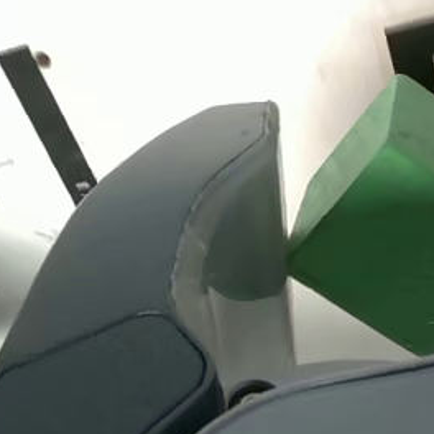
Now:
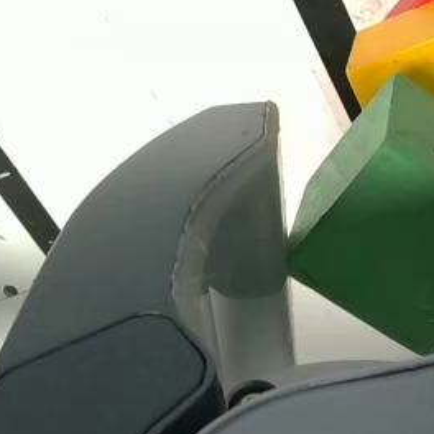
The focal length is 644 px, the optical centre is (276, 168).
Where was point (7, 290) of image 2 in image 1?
hidden
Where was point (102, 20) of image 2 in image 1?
[216, 64]
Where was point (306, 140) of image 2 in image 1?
hidden
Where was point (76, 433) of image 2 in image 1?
on the gripper
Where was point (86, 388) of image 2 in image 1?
on the gripper
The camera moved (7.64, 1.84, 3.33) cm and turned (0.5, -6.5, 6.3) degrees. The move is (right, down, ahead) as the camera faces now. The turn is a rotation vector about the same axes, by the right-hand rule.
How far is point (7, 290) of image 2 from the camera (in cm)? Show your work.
In image 1: hidden, so can't triangulate
Depth by eye ≈ 37.3 cm
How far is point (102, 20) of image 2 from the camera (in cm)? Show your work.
In image 1: (216, 64)
Lens distortion: small
With the camera's turn undone = (216, 64) rotated by (-0.5, 6.5, -6.3) degrees = (278, 73)
Shift in x = 278 - 102 = 176 px
Pixels from centre = 278 - 276 = 2 px
Depth = (focal length * move right - pixels from centre * move ahead) / shift = (644 * 7.64 - 2 * 3.33) / 176 = (4920.16 - 6.66) / 176 = 4913.5 / 176 = 27.9 cm
